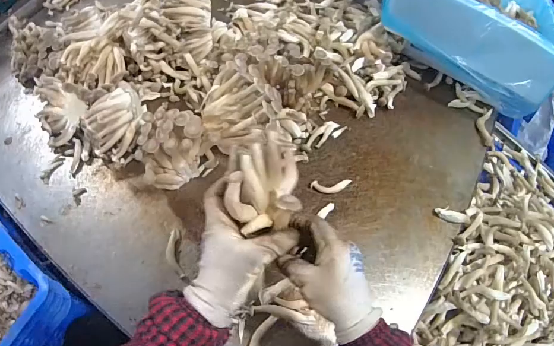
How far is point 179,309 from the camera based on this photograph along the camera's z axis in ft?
1.069

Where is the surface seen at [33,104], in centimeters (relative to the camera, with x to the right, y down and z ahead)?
(-57.3, -17.6, 72.5)

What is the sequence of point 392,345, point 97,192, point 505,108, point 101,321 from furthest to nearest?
point 505,108
point 97,192
point 101,321
point 392,345

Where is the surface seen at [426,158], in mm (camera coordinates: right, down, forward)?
(303, -32, 695)

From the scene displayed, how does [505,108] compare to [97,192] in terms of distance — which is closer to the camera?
[97,192]

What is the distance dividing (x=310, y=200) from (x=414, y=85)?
40.4 cm

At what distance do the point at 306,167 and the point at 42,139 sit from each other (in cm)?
56.3

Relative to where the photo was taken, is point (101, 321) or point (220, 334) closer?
point (220, 334)

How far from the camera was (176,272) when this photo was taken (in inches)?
22.16

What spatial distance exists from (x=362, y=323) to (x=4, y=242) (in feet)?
1.680

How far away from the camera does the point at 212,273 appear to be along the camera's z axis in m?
0.348

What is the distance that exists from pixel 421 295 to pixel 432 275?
45 mm

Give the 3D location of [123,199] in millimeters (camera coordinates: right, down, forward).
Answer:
(-276, 46, 617)

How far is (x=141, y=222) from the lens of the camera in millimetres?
601

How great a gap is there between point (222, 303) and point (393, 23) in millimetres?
643

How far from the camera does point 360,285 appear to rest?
35.2cm

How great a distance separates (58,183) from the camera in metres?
0.623

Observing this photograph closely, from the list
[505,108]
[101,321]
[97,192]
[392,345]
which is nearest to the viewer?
[392,345]

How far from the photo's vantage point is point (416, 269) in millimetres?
587

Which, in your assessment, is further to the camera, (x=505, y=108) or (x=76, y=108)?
(x=505, y=108)

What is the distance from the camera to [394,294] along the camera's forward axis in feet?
1.842

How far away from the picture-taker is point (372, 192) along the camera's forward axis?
2.123 feet

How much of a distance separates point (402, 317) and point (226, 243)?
0.361m
